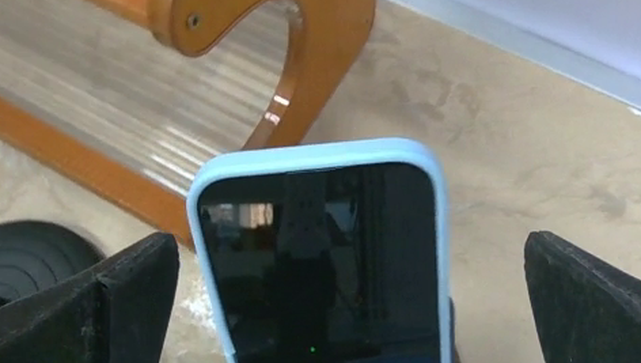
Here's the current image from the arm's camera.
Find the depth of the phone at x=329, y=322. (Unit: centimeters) 19.4 cm
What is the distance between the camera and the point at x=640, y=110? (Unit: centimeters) 35.7 cm
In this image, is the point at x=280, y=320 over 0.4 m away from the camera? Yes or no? no
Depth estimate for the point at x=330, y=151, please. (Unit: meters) 0.167 m
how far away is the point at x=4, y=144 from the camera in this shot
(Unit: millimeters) 381 mm
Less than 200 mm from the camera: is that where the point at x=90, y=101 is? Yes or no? no
